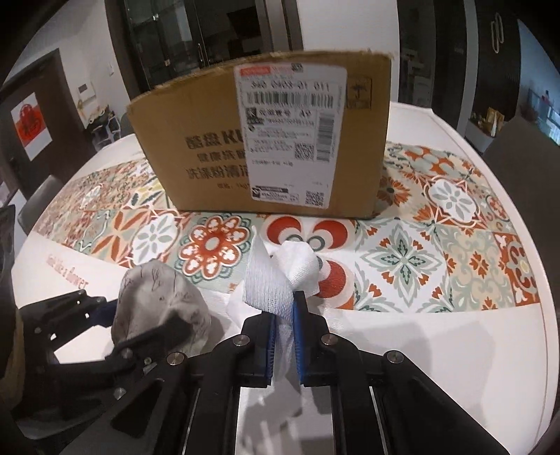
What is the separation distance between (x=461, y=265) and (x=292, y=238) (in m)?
0.170

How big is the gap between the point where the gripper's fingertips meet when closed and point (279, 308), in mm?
26

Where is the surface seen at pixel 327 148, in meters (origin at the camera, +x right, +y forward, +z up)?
(0.033, 0.149, 0.069)

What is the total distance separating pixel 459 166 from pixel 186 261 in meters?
0.413

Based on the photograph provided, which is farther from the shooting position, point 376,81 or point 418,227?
point 418,227

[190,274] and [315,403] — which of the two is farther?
[190,274]

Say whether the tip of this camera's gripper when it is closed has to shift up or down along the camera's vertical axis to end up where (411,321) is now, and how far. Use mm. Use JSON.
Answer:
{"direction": "down", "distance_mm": 24}

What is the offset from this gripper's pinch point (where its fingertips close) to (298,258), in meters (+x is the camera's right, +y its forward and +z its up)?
(0.009, 0.010, 0.025)

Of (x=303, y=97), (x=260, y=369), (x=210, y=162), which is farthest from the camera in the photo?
(x=210, y=162)

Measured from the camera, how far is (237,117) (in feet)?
0.460

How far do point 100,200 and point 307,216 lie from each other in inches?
17.69

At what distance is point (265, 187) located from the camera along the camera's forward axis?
192 millimetres

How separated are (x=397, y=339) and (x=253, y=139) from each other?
0.185 m

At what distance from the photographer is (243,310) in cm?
12.6

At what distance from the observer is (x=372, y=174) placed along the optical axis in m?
0.157

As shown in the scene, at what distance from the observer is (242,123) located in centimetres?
14.3

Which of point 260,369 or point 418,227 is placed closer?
point 260,369

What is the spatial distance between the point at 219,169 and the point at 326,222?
11.3 centimetres

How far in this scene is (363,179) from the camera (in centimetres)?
16.4

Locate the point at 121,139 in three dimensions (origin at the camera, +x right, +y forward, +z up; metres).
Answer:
(-0.760, 0.715, 0.479)

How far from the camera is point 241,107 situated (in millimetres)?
133

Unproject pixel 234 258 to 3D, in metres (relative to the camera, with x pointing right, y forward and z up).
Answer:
(-0.045, 0.193, -0.016)

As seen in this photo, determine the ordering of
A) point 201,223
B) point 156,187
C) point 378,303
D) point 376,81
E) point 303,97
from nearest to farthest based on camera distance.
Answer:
point 376,81 < point 303,97 < point 378,303 < point 201,223 < point 156,187

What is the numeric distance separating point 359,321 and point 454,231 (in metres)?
0.148

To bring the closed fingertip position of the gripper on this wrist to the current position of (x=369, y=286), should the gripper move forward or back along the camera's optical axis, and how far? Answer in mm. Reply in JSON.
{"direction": "forward", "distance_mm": 30}

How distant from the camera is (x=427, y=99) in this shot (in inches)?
84.79

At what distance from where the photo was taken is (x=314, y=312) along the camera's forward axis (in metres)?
0.153
